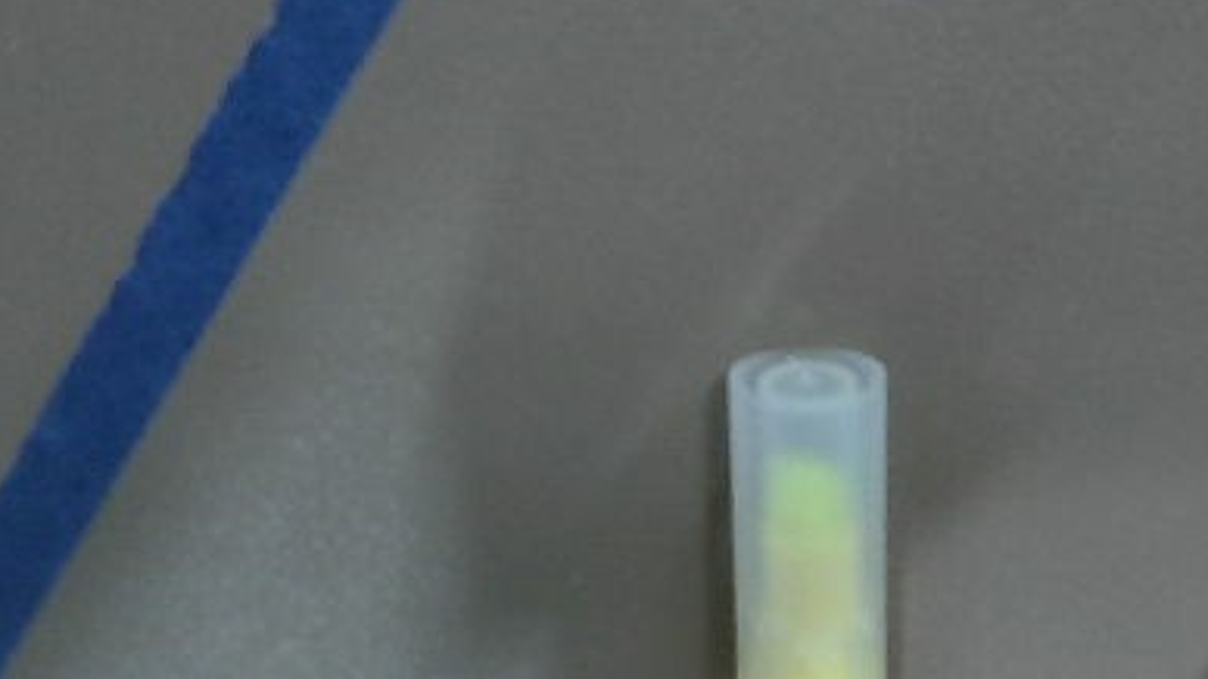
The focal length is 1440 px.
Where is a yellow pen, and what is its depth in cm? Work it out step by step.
Position in the image: (804, 406)
Edge pixels: (739, 638), (882, 638)
Span in the image = 882 - 739 = 143 px
Physical span ≈ 1.5 cm
Depth = focal length × physical span / span in the image = 1440 × 1.5 / 143 = 15.1 cm
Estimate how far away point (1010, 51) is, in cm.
14.2
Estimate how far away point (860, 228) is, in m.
0.146
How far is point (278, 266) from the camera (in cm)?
14.7
